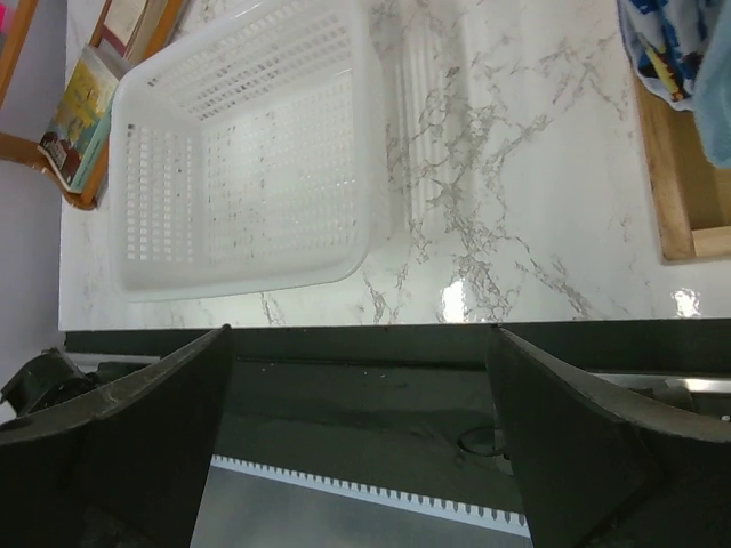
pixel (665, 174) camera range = 26.9 cm.
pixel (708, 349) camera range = 29.7 cm.
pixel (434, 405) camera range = 39.3 cm.
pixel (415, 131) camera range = 42.3 cm.
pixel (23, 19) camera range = 55.4 cm.
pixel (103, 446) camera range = 7.5 cm.
